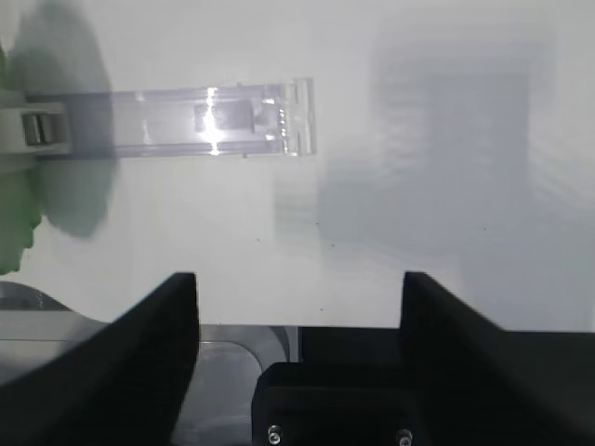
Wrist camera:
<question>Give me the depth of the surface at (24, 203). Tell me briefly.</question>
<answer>0.227 m from the camera.</answer>
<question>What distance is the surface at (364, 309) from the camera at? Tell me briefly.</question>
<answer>Depth: 0.255 m.</answer>
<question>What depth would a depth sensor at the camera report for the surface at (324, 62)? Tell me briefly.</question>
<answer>0.230 m, roughly.</answer>
